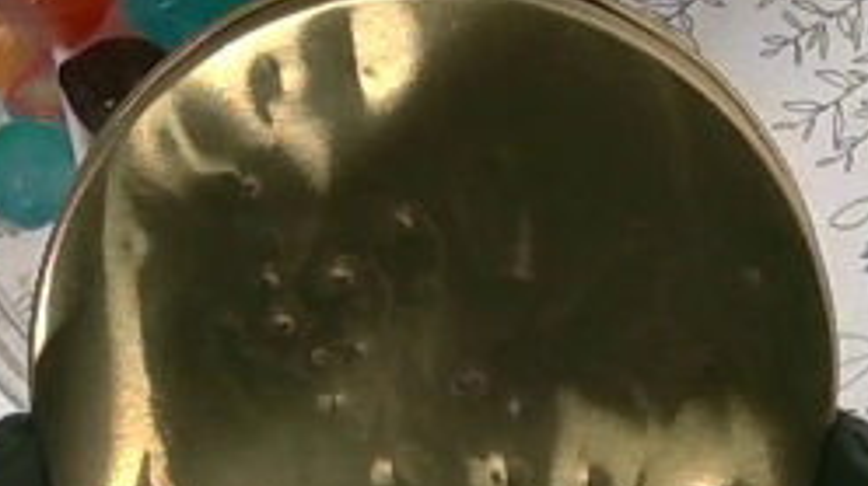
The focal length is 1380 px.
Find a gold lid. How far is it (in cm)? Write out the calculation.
Position in the image: (432, 333)
Endpoints: (62, 230), (805, 478)
Apparent span = sqrt((805 - 62)**2 + (478 - 230)**2) = 783 px
True span ~ 7.7 cm
Distance from the camera = focal length * true span / apparent span = 1380 * 7.7 / 783 = 13.6 cm
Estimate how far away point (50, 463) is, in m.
0.136
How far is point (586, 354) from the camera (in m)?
0.134
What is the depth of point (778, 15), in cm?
21.9
